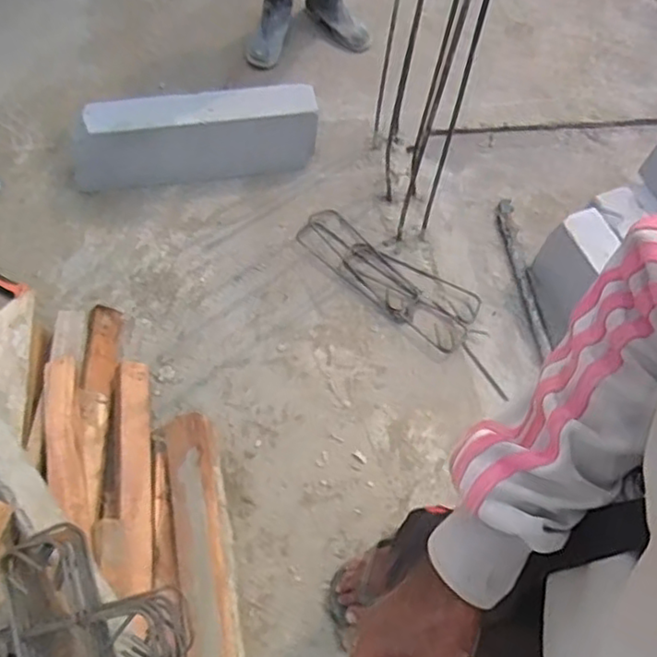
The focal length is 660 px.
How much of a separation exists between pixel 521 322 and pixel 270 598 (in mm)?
871

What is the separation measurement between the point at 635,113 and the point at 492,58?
0.46 meters

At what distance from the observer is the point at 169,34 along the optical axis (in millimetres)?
1934

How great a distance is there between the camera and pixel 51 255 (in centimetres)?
158.2

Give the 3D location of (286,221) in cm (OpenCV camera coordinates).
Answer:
(-10.6, -26.8, 166.1)

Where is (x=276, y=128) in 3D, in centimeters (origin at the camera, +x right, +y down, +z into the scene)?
(-12.8, -49.0, 161.7)

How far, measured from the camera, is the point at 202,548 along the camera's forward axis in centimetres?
116.6

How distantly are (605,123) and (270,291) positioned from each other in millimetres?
1141

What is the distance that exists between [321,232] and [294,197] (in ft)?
0.43

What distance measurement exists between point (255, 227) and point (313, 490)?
2.207 ft

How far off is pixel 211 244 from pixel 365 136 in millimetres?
558

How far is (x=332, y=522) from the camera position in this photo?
1.33 meters

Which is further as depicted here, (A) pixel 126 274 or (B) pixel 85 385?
(A) pixel 126 274

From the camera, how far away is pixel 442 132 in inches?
69.35

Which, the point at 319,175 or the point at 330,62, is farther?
the point at 330,62

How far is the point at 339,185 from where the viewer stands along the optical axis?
69.05 inches

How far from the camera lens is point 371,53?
197.1 cm

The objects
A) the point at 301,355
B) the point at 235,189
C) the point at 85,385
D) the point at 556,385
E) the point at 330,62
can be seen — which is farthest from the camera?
the point at 330,62

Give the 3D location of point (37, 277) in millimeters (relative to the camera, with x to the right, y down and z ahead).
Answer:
(-689, -121, 1561)

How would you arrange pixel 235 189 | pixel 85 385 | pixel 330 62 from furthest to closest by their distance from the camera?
pixel 330 62, pixel 235 189, pixel 85 385

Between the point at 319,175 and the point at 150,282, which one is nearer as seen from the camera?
the point at 150,282

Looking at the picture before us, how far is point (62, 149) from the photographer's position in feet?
5.69

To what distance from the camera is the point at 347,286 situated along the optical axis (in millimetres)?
1590
